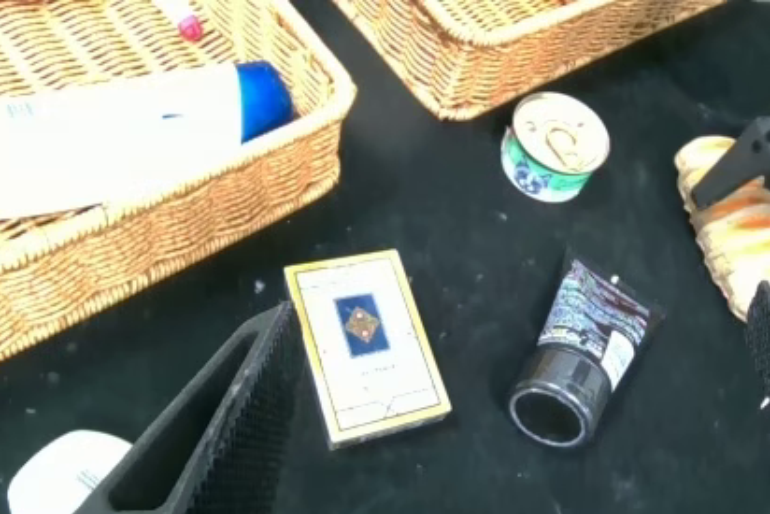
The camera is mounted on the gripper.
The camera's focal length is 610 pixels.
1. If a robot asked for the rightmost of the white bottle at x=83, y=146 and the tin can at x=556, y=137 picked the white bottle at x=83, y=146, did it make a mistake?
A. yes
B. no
A
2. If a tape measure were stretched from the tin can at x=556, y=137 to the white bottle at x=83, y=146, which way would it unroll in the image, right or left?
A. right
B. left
B
